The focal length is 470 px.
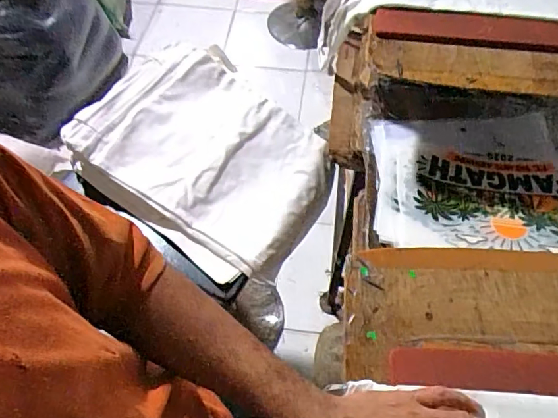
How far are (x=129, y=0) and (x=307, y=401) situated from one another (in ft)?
8.342

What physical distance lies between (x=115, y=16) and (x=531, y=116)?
208.0cm

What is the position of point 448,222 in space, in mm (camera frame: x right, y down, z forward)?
(255, 21, 705)

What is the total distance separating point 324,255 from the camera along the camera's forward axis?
5.249 ft

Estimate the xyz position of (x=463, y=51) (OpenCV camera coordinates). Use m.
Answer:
(0.278, -0.238, 0.707)

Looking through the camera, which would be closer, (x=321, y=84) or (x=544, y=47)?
(x=544, y=47)

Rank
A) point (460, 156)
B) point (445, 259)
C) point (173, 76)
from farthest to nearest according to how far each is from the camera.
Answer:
1. point (173, 76)
2. point (460, 156)
3. point (445, 259)

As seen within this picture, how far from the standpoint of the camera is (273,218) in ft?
2.653

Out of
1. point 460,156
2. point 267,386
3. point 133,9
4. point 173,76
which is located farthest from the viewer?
point 133,9

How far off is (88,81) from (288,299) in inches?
47.67

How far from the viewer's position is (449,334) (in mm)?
477

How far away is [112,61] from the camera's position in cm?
210.2

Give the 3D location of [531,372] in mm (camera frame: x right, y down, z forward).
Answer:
(241, 156, 449)

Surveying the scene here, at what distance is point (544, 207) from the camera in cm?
71.9

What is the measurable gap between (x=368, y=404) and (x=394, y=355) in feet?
0.236

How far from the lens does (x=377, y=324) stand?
486 mm

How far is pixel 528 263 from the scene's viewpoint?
521mm

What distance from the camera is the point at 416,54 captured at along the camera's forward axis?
706mm

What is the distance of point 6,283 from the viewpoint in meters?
0.248

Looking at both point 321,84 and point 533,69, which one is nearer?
point 533,69

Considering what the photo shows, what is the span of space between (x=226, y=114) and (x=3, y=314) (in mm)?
688

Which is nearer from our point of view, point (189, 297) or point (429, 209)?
point (189, 297)

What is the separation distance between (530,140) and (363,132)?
0.291 meters
